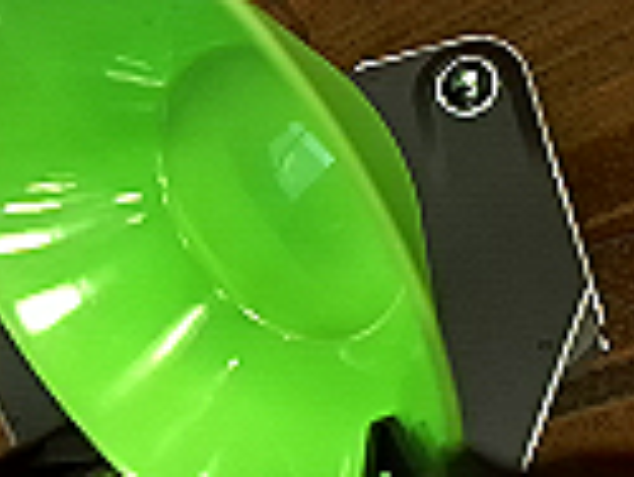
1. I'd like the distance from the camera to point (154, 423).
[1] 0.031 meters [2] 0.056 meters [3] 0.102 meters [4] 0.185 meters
4
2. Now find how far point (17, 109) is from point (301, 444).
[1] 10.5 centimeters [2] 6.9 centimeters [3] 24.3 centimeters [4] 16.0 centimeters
4
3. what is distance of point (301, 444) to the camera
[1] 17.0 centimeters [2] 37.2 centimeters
1
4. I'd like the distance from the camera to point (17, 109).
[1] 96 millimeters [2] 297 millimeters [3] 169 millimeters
3
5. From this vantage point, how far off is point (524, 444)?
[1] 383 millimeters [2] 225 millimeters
1
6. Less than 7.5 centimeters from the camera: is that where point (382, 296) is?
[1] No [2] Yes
1
